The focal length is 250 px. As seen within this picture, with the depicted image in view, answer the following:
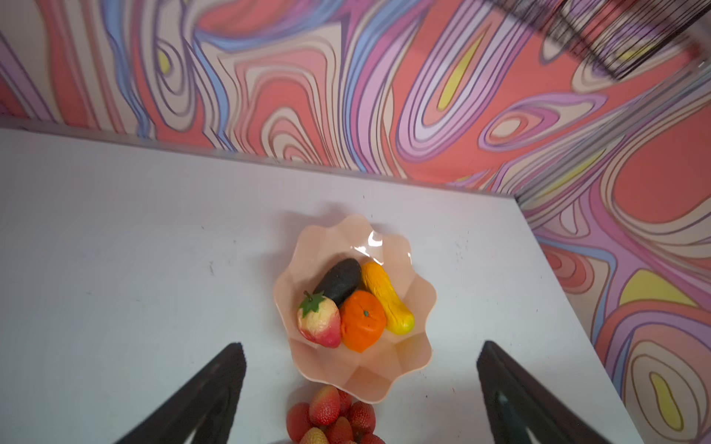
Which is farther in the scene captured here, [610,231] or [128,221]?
[610,231]

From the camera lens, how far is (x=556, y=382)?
0.492 meters

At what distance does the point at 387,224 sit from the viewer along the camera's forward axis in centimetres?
54.3

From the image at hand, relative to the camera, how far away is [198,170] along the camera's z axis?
1.467 feet

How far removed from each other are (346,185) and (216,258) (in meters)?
0.288

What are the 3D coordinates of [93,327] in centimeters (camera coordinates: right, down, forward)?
(-31.6, 12.3, 29.7)

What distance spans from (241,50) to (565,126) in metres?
0.727

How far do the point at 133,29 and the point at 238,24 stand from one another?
0.137 m

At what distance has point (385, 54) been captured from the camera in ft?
1.372

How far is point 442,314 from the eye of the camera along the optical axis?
47.9cm

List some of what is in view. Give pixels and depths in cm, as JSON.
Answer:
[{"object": "yellow-orange elongated fruit", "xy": [386, 303], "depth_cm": 38.5}, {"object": "black avocado", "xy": [338, 282], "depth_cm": 38.0}, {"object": "red-yellow tapered fruit", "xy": [319, 323], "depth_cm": 31.5}]

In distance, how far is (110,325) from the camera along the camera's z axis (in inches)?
11.95

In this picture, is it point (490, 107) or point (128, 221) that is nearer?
point (128, 221)

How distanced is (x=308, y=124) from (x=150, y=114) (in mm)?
268

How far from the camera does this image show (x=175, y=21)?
33.9 centimetres

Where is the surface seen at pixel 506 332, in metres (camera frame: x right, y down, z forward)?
(0.306, 0.221, 0.511)

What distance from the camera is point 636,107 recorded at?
57.3 cm
